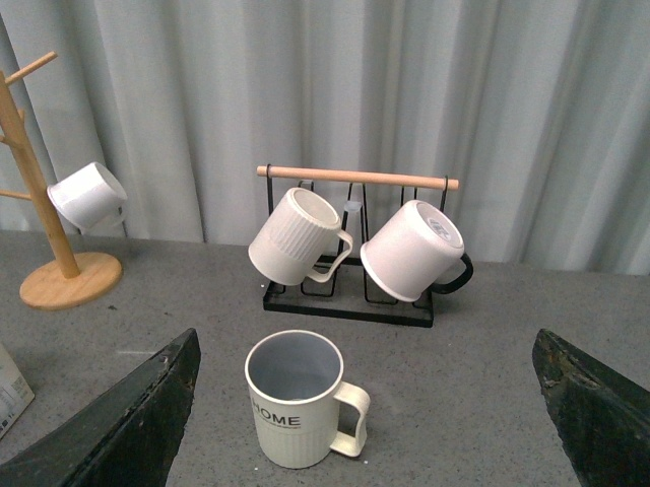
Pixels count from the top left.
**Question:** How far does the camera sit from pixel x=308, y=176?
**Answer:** 51.0 centimeters.

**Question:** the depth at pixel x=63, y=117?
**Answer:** 59.1 centimeters.

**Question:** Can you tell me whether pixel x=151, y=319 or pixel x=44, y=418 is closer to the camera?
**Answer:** Pixel x=44, y=418.

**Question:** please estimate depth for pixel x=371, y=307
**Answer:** 55.7 centimeters.

